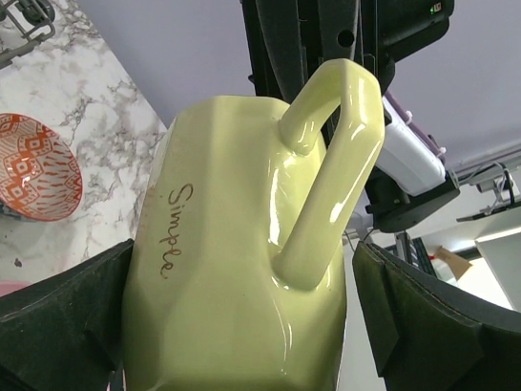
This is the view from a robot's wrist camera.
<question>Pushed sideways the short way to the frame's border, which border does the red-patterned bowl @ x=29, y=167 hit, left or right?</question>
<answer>left</answer>
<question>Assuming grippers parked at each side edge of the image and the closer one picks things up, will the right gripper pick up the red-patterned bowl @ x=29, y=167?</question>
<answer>no</answer>
